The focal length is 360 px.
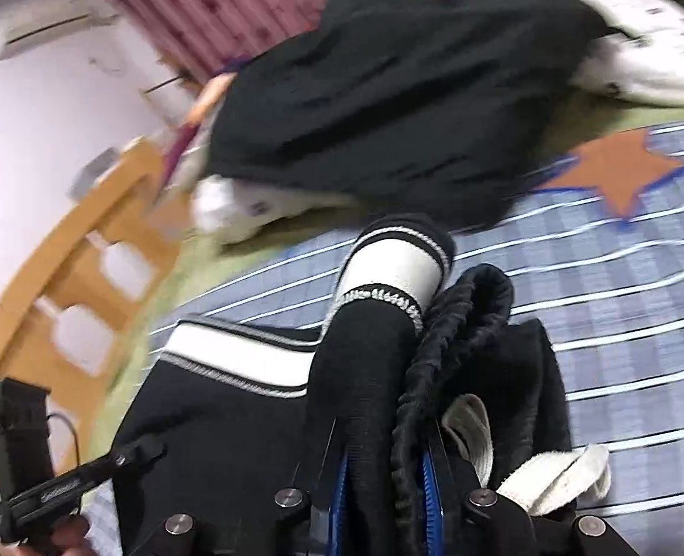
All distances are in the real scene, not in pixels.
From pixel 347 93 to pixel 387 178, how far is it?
115 mm

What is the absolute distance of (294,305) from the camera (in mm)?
439

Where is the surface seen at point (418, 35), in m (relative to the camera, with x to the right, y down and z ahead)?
(0.071, -0.264, 0.319)

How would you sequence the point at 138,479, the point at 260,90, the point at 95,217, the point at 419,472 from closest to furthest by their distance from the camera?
1. the point at 419,472
2. the point at 138,479
3. the point at 260,90
4. the point at 95,217

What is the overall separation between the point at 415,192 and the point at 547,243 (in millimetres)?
134

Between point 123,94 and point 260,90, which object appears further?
point 123,94

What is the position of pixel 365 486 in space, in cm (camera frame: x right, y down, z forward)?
(0.5, 5.7, 8.7)

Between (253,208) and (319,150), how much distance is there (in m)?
0.21

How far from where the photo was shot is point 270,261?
519 mm

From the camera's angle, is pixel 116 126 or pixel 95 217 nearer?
pixel 95 217

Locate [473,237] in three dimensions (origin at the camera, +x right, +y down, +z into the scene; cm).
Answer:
(12.4, -4.1, 32.9)

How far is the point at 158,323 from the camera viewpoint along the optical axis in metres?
0.67

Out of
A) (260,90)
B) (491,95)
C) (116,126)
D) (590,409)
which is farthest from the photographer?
(116,126)

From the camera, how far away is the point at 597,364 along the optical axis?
181mm

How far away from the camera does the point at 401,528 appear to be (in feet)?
0.27

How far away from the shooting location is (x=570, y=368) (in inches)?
7.56

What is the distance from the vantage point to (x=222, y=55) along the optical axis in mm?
1929

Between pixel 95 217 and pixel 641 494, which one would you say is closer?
pixel 641 494

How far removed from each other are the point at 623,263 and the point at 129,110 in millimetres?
2306

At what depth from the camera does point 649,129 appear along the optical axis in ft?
0.83

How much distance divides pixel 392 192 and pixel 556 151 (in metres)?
0.20

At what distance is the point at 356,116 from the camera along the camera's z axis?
365mm

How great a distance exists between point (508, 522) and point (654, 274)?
24.1cm
